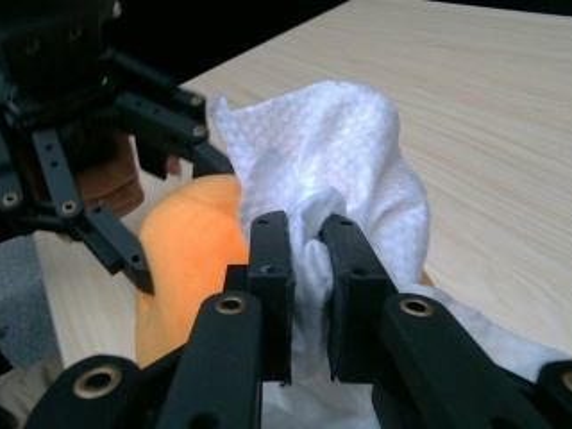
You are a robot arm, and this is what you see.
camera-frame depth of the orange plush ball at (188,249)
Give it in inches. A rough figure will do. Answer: About 4 in from the camera.
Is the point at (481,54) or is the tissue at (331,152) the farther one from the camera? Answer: The point at (481,54) is deeper.
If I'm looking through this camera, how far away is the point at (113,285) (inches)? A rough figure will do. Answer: Close to 12 in.
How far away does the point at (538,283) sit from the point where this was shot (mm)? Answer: I'd estimate 231 mm.
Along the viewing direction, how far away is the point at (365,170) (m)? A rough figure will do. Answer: Somewhere near 0.11 m.
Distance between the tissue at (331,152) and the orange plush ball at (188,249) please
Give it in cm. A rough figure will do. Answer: About 5 cm, straight-line.
